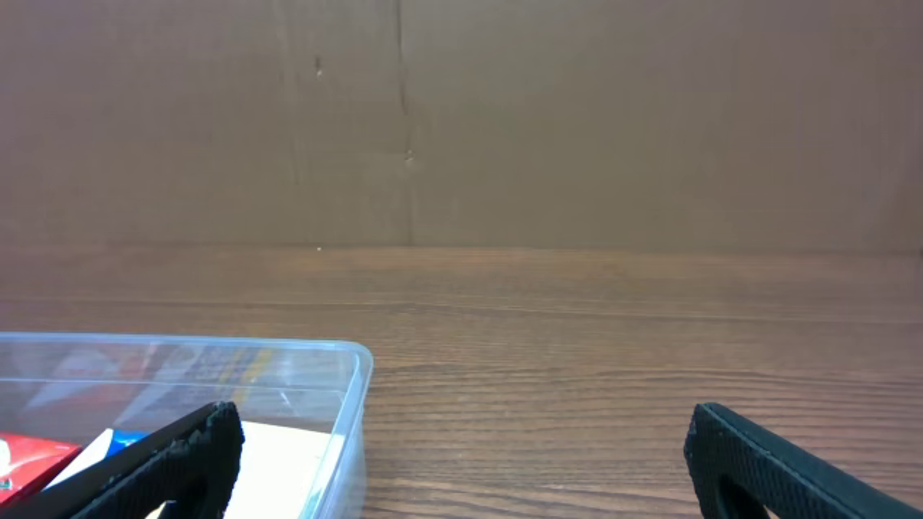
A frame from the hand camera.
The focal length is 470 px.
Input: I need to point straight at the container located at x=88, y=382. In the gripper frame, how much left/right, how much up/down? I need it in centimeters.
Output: left 23.9 cm, down 12.7 cm
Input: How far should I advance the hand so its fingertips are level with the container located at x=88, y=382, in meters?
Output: 0.165 m
